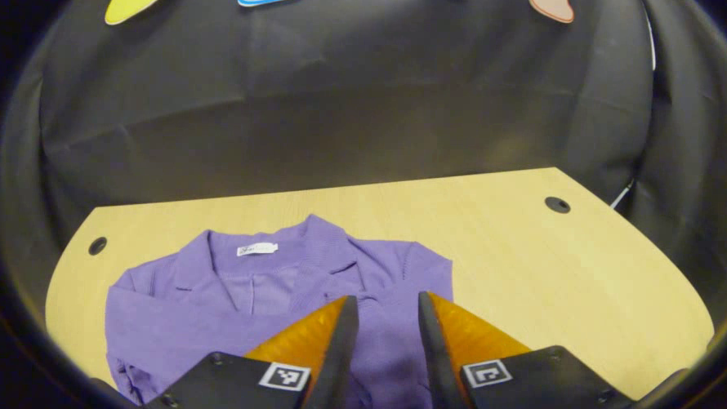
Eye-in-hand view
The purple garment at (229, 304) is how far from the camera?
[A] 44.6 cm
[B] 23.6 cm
B
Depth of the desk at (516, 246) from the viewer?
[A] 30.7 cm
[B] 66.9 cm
A
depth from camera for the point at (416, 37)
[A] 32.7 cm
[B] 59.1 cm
A
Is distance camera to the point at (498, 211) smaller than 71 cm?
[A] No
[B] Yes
B
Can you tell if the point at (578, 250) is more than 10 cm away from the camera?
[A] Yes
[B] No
A
